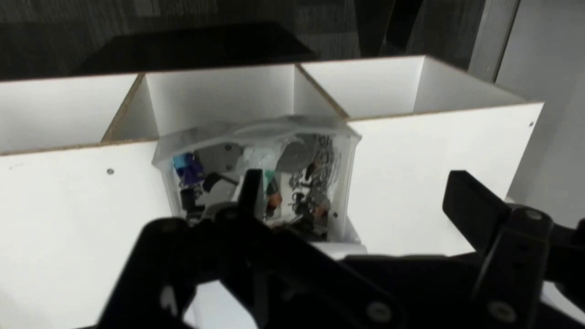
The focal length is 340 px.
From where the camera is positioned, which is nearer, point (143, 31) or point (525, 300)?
point (525, 300)

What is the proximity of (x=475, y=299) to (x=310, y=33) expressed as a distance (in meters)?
1.102

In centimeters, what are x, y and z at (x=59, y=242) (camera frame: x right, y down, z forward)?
(-29.2, 9.6, 41.9)

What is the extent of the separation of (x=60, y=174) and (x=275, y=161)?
0.267 metres

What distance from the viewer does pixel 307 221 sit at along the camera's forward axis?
32.0cm

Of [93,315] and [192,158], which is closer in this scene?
[192,158]

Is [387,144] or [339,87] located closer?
[387,144]

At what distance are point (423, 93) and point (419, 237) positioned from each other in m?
0.316

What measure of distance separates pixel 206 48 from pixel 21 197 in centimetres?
57.3

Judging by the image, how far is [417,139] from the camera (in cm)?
45.9

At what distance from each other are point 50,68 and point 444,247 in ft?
3.798

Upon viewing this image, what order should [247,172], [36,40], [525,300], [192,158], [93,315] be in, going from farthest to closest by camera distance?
1. [36,40]
2. [93,315]
3. [192,158]
4. [247,172]
5. [525,300]

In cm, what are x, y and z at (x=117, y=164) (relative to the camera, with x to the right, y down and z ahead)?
(-20.1, -0.2, 38.4)

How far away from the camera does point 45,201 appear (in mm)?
390

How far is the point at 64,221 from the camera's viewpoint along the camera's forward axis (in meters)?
0.406

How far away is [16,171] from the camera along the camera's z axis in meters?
0.368

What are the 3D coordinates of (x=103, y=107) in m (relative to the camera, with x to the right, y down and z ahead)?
(-0.356, -0.110, 0.629)

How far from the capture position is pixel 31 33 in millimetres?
958

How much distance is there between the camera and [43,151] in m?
0.365

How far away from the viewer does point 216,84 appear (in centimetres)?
64.3

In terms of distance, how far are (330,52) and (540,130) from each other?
787 millimetres

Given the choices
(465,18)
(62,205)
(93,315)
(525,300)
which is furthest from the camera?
(465,18)

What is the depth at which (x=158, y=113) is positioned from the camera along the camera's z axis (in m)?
0.644
